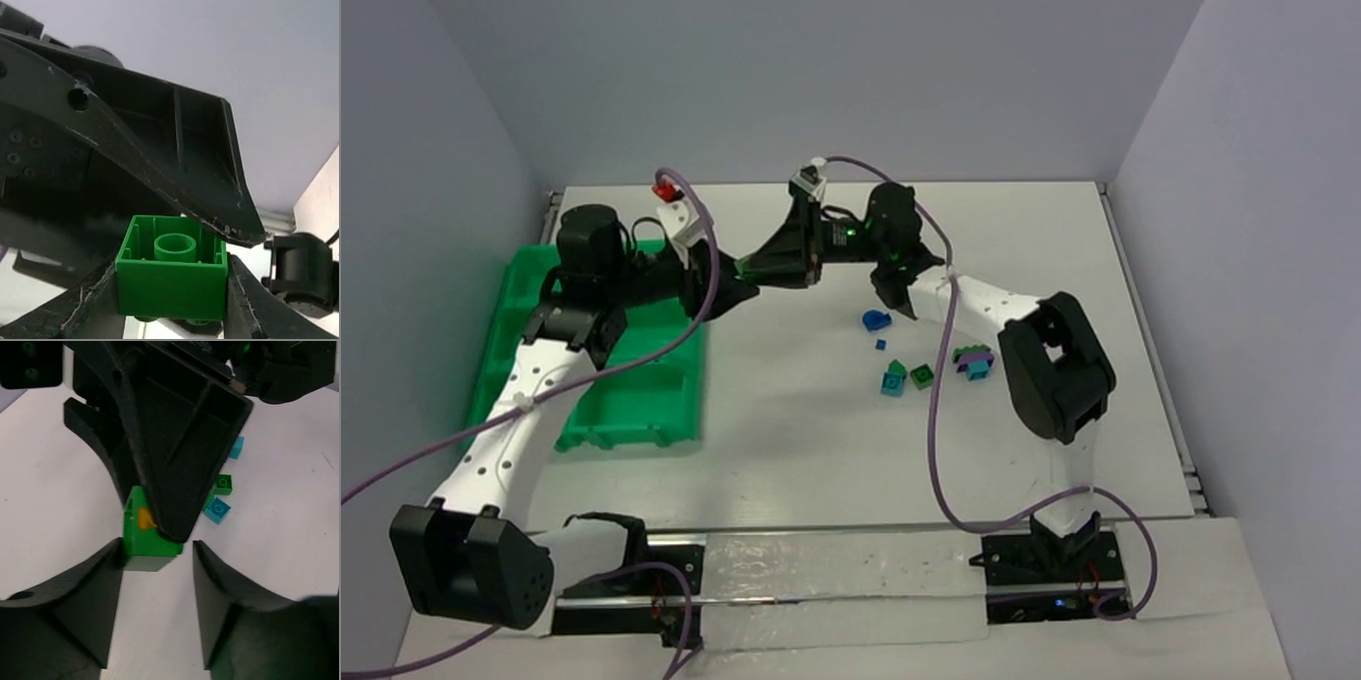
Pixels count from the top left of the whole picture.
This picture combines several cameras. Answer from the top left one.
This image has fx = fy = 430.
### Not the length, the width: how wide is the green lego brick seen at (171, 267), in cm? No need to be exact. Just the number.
3

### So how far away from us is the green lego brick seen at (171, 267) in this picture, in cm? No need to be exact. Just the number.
12

